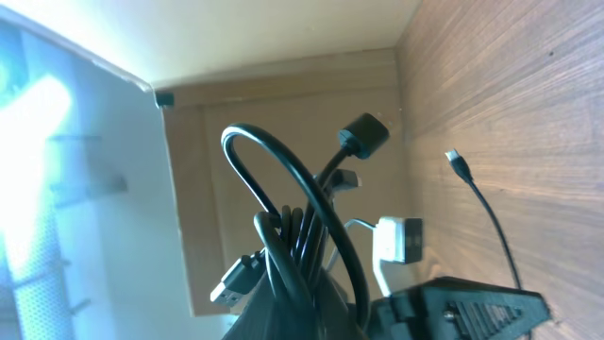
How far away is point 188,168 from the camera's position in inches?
39.07

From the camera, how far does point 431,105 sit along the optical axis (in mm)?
642

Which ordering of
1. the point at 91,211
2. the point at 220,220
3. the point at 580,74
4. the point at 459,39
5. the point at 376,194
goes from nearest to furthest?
the point at 580,74 → the point at 459,39 → the point at 376,194 → the point at 220,220 → the point at 91,211

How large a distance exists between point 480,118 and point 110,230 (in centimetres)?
268.8

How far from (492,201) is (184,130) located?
0.863m

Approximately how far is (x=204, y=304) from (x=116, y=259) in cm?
181.8

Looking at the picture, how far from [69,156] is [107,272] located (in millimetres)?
960

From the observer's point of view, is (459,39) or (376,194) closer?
(459,39)

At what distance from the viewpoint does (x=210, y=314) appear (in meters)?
1.019

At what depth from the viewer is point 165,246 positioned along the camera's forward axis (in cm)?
240.8

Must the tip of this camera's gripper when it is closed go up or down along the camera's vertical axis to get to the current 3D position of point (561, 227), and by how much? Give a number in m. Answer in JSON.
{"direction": "down", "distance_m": 0.025}

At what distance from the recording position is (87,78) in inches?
91.32

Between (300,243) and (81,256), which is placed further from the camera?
(81,256)

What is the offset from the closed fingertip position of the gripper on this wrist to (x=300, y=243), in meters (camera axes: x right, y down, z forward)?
(0.001, -0.012, 0.001)

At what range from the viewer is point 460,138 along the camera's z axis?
1.736 ft

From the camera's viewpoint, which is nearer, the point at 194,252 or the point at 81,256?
the point at 194,252

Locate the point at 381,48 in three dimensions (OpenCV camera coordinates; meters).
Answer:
(0.238, -0.347, 0.876)

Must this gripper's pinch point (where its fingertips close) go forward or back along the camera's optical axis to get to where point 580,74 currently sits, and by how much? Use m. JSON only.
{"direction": "forward", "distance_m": 0.180}

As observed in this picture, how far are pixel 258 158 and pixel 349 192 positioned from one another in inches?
11.52

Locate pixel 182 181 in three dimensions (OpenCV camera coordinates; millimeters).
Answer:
(-379, 40, 997)

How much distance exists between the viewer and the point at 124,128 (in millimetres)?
2356

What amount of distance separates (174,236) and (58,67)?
1.462 meters

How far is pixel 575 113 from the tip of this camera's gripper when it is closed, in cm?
33.4

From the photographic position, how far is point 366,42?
82.4cm

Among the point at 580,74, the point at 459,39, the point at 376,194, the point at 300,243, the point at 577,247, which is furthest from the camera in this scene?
the point at 376,194

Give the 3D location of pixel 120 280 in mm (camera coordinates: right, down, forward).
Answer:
(-1425, 890, 2422)

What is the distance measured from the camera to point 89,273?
217.6 centimetres
